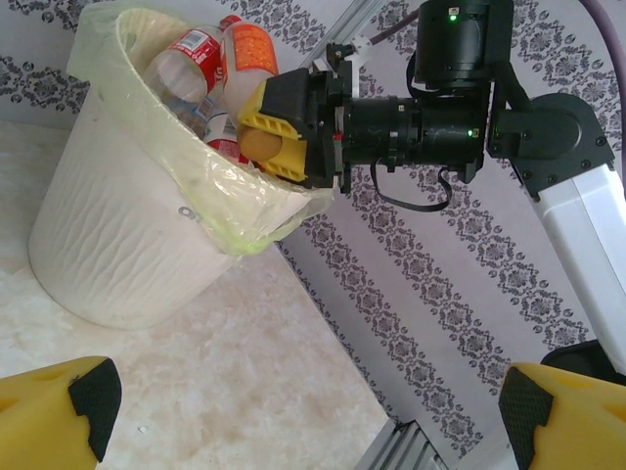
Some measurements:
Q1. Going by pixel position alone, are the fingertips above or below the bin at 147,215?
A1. Below.

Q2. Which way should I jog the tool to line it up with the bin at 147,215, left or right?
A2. Left.

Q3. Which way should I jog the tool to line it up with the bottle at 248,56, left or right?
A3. Left.

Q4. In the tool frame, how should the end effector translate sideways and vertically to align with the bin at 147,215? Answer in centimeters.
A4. 14.8 cm left, 6.3 cm down.

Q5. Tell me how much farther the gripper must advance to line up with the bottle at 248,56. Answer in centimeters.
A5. Approx. 33.7 cm.

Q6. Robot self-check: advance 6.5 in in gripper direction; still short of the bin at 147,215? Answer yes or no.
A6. Yes.

